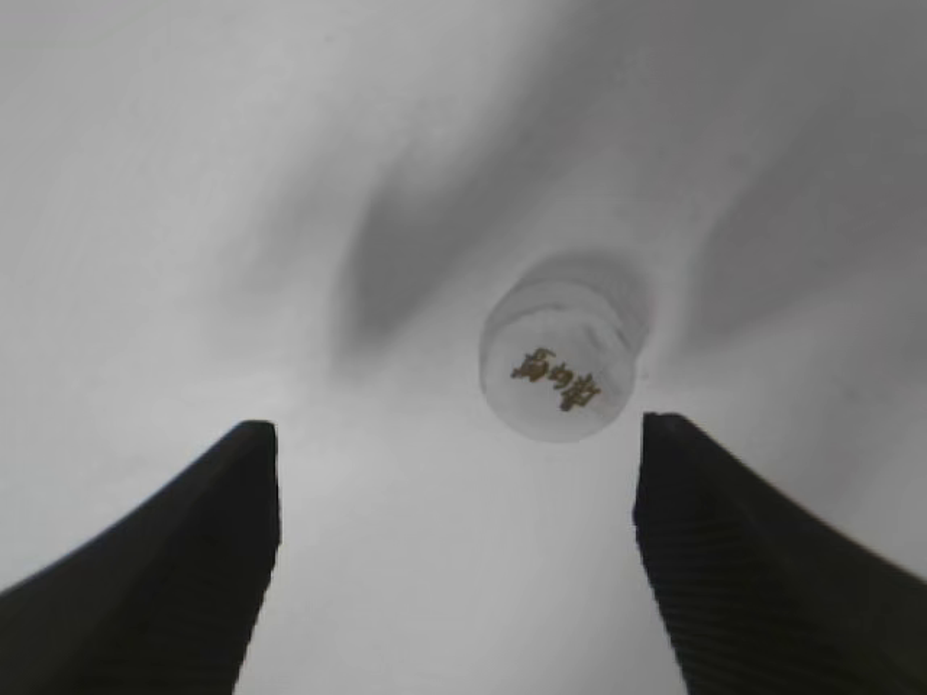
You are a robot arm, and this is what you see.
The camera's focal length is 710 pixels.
The left-right offset of the white cap at x=561, y=364 with respect to the end effector is 1.7 centimeters right.
In the wrist camera image, the vertical offset of the white cap at x=561, y=364 from the gripper's pointing line is 1.8 centimeters up.
